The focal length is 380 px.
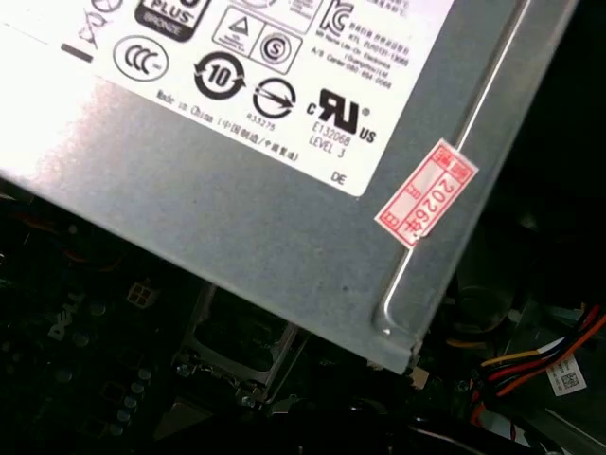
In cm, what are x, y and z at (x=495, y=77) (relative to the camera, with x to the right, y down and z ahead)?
(2.8, -2.2, 5.3)

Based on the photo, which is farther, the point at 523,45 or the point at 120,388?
the point at 120,388

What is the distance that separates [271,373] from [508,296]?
13.7cm

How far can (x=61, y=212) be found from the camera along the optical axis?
0.599ft

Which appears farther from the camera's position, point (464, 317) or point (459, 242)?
point (464, 317)

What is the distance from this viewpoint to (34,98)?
0.169 feet

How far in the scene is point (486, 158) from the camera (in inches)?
2.07

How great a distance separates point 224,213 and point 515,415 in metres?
0.19

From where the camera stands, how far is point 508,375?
0.15m

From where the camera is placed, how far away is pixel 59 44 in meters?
0.05

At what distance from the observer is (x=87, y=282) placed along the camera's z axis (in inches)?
7.49

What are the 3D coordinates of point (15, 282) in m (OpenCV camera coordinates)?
(-0.147, 0.025, 0.189)

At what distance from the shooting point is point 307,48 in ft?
0.17

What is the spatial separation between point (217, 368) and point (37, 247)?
4.18 inches

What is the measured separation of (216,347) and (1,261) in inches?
4.55

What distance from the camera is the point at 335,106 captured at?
5.2 cm

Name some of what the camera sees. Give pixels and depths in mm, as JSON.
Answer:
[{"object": "grey power supply box", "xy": [284, 218], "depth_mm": 52}]
